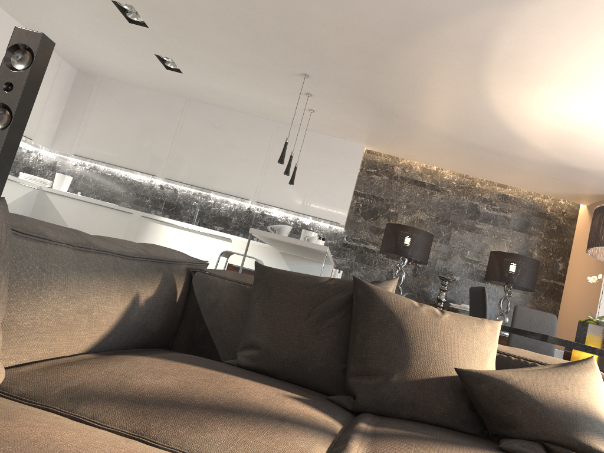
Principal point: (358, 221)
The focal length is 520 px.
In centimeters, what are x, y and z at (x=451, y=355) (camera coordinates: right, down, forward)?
(25, 37, 142)

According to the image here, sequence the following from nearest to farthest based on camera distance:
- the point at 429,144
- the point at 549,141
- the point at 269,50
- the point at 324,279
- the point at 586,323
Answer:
the point at 324,279, the point at 586,323, the point at 269,50, the point at 549,141, the point at 429,144

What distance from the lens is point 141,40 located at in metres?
4.88

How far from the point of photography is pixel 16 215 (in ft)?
3.95

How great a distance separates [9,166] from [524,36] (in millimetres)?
2813

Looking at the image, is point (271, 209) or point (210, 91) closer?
point (210, 91)

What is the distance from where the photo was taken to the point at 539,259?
662cm

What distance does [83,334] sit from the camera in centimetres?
122

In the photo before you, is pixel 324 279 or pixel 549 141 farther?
pixel 549 141

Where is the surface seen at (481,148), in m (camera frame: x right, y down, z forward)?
(1.28, -0.76, 5.43)

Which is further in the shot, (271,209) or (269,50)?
(271,209)

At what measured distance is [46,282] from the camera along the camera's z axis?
1117 millimetres

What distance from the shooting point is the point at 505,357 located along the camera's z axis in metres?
1.59

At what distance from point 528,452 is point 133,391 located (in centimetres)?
86

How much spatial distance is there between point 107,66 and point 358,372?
5809 mm

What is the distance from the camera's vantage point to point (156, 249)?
1.74m

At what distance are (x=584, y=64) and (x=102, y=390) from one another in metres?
3.33

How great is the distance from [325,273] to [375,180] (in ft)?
5.05

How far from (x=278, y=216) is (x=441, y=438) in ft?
18.2

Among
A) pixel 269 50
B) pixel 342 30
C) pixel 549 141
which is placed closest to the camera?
pixel 342 30

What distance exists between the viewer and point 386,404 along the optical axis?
1305mm

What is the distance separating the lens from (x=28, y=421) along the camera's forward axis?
0.78 metres

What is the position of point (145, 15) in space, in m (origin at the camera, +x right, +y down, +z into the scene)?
(-1.77, -1.71, 4.32)
